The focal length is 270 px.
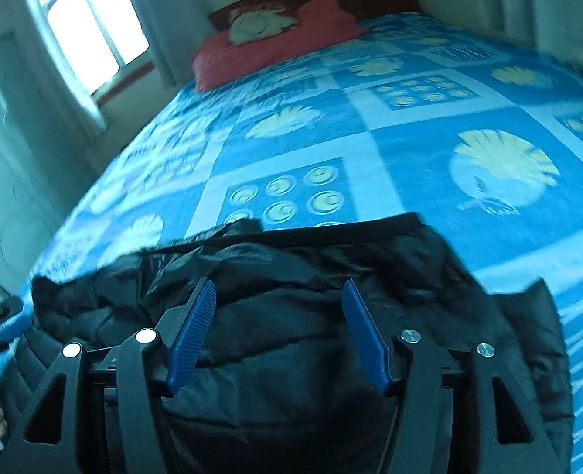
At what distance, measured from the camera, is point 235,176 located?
0.37 metres

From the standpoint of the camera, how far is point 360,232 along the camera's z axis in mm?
192

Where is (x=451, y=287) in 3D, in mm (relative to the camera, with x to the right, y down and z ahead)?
(102, 34, 146)

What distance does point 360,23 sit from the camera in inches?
38.82

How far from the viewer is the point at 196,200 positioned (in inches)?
14.35

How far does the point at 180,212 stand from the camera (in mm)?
357

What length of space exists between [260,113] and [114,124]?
70.90 inches

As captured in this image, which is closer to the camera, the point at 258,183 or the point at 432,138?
the point at 432,138

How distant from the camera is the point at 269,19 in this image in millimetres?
904

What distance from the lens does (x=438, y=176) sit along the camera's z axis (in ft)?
0.77

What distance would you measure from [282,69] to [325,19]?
42.8 cm

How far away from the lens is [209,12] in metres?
1.08

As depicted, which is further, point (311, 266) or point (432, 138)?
point (432, 138)

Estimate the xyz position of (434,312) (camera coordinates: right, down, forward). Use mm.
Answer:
(86, 47, 141)

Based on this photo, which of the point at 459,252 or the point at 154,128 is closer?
the point at 459,252

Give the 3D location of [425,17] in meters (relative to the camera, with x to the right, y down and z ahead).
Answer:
(0.687, -1.055, 0.857)

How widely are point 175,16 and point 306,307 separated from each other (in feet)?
5.47

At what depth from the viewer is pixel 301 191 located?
294 millimetres

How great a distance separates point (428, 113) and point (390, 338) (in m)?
0.35

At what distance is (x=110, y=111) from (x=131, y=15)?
30.43 inches

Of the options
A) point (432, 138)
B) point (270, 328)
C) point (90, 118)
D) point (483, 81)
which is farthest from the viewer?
point (90, 118)

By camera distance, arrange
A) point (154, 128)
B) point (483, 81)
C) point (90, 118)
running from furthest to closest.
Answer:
point (90, 118) → point (154, 128) → point (483, 81)

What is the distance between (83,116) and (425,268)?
7.429 ft
